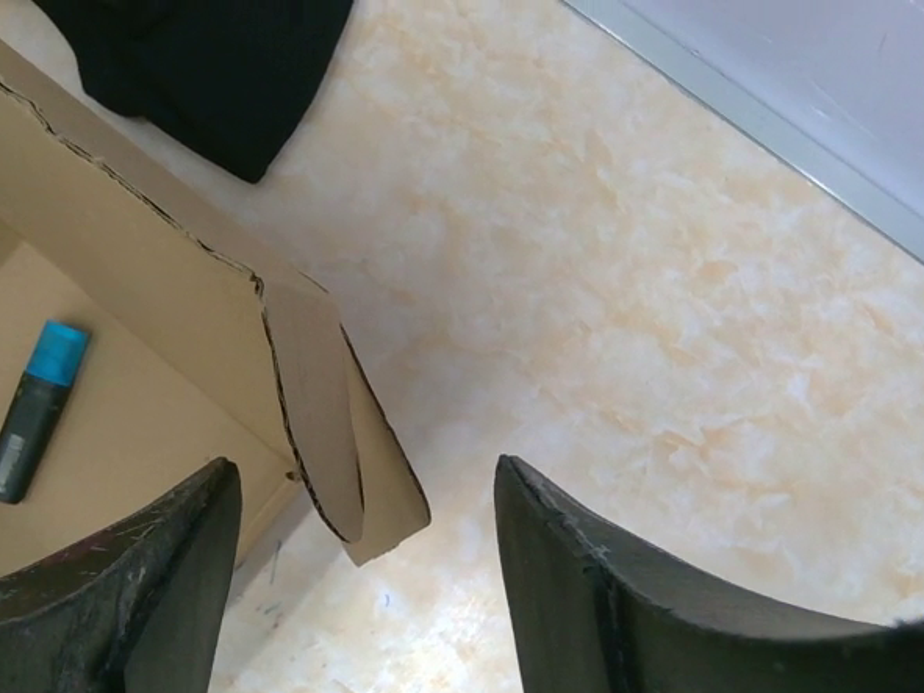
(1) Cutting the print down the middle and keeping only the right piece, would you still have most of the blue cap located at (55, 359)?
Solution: No.
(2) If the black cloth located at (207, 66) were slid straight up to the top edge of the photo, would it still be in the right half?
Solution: No.
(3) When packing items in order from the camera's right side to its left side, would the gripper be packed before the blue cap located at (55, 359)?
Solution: Yes.
